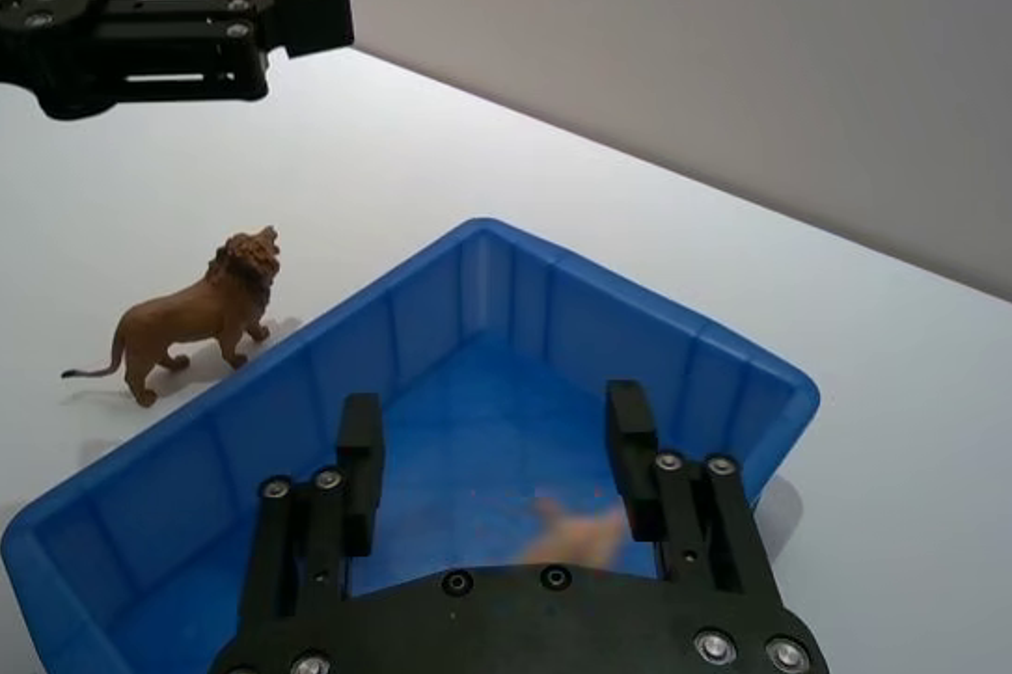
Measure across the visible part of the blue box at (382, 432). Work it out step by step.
Real span: about 27.0 cm
Opposite edges: (2, 553), (721, 326)
Span in pixels = sqrt((721 - 2)^2 + (553 - 326)^2) = 754 px
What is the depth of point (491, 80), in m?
0.627
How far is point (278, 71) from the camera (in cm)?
66.8
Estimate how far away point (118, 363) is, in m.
0.362
